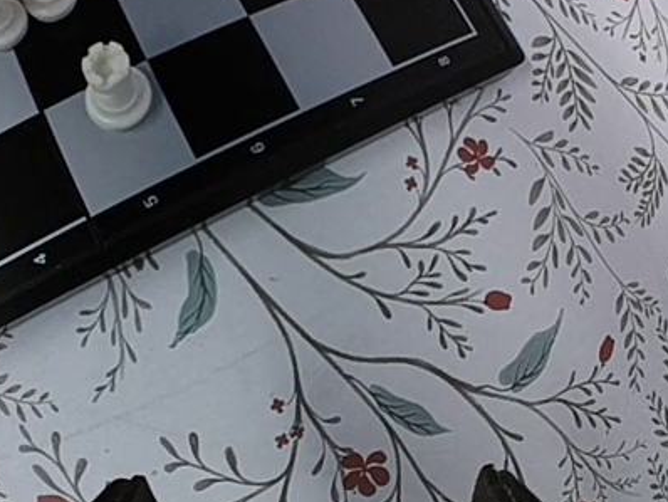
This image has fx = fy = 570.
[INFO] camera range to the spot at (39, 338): 0.15 m
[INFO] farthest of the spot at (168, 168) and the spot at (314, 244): the spot at (314, 244)
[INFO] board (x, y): (267, 32)
